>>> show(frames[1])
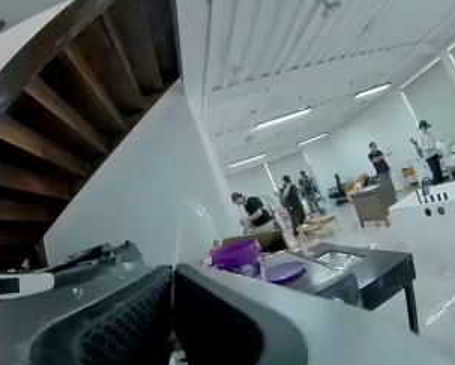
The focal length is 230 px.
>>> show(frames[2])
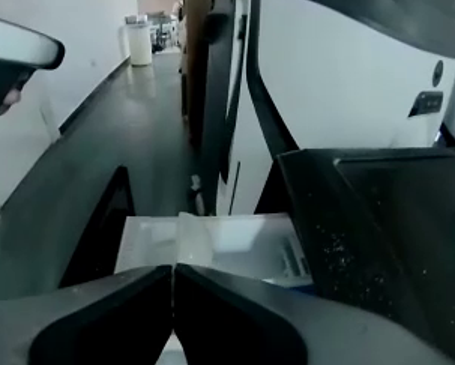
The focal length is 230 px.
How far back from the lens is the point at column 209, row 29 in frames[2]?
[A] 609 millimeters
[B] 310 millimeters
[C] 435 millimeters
A
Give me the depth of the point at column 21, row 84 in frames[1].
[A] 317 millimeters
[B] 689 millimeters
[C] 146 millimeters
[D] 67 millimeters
B
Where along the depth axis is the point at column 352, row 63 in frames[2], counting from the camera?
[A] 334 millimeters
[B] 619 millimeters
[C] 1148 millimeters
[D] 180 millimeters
A
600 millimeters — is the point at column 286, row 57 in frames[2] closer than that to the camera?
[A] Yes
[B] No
A
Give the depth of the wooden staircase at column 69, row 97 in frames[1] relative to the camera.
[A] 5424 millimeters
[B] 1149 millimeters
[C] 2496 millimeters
B
